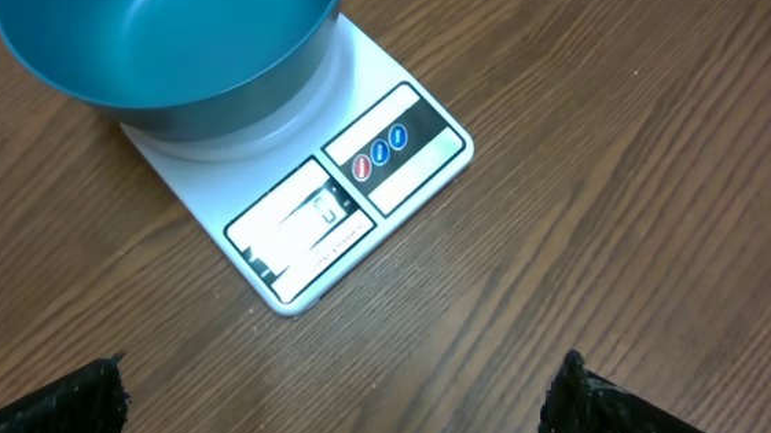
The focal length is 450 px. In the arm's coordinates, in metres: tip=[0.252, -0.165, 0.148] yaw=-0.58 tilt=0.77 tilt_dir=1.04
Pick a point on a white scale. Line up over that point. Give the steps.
White scale: at (301, 187)
Going straight down, the gripper lands at: (355, 377)
Offset right in the picture ≈ -0.030 m
Offset up in the picture ≈ 0.102 m
Picture right, in the arm's axes = (cos(yaw), sin(yaw)) = (cos(-0.58), sin(-0.58)) = (0.836, -0.548)
Picture up, in the arm's axes = (-sin(yaw), cos(yaw)) = (0.548, 0.836)
Move = offset right · picture right + offset up · picture up = -0.030 · (0.836, -0.548) + 0.102 · (0.548, 0.836) = (0.031, 0.102) m
Goal = tip + move = (0.252, -0.165) + (0.031, 0.102) = (0.283, -0.063) m
Distance to move = √(0.031² + 0.102²) = 0.107 m
Lined up before moving (within 0.02 m)? 0.107 ≥ 0.02, so no
